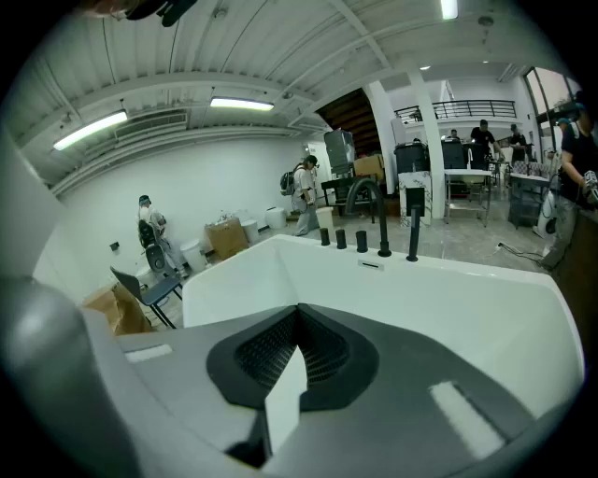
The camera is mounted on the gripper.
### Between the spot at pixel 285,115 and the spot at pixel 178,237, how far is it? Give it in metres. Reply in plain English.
Roughly 3.81 m.

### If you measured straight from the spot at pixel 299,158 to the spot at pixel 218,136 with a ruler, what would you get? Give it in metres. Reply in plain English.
Roughly 2.57 m in a straight line.

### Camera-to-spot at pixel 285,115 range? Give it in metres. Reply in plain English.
It's roughly 2.84 m from the lens.

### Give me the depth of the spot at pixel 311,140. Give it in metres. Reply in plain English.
Roughly 4.48 m.

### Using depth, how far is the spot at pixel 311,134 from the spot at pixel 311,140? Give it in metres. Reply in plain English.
~0.20 m

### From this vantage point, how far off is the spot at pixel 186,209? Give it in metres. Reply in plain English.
Depth: 2.54 m.

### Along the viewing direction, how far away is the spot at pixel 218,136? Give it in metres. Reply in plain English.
Maybe 2.59 m.

